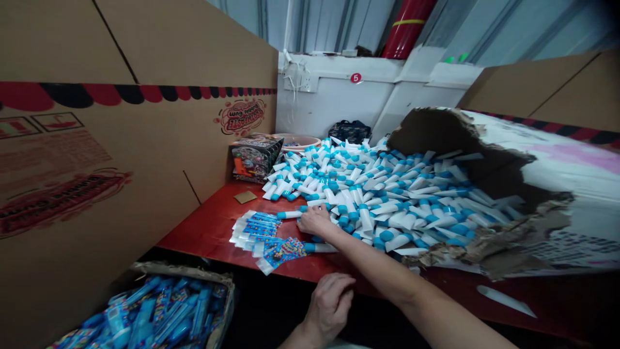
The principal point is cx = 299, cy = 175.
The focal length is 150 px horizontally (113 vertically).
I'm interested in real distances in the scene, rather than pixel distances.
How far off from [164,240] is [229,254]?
0.619ft

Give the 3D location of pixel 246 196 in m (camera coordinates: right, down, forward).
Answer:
(-0.197, 0.102, 0.566)

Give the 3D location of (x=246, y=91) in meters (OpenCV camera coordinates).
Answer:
(-0.194, -0.408, 0.558)

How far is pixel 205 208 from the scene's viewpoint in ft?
1.686

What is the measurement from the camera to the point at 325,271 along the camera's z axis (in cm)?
37.2

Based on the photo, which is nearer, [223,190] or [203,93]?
[203,93]

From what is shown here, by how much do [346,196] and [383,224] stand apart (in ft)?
0.513

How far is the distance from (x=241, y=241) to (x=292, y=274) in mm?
164

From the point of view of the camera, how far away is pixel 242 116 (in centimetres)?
59.0

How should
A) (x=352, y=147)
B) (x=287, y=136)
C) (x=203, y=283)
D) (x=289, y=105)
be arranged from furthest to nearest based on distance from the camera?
(x=287, y=136) → (x=289, y=105) → (x=352, y=147) → (x=203, y=283)

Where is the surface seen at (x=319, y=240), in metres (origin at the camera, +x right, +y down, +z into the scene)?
(0.055, 0.235, 0.418)

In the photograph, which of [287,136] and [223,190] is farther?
[287,136]

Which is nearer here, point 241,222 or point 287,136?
point 241,222

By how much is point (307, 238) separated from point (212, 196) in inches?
15.12

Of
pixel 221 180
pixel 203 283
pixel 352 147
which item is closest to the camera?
pixel 203 283

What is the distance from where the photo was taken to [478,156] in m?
0.549

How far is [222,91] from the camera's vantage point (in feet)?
1.452

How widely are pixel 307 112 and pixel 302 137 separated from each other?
214 millimetres

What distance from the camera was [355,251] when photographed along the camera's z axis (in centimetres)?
31.3

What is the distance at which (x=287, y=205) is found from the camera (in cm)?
55.5

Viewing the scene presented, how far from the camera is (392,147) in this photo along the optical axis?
0.671 meters

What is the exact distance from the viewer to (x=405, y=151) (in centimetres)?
68.1

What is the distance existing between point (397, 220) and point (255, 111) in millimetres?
769
